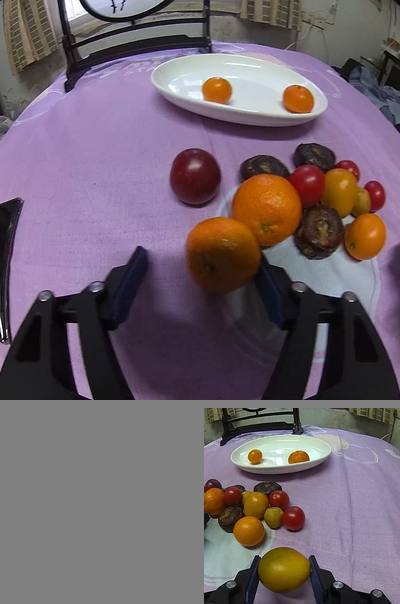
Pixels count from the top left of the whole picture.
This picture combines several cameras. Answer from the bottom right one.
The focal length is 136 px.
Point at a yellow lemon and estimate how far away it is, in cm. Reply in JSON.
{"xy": [284, 569], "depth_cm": 9.0}
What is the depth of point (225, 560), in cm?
15.9
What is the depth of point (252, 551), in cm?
16.6
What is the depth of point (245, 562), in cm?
15.6
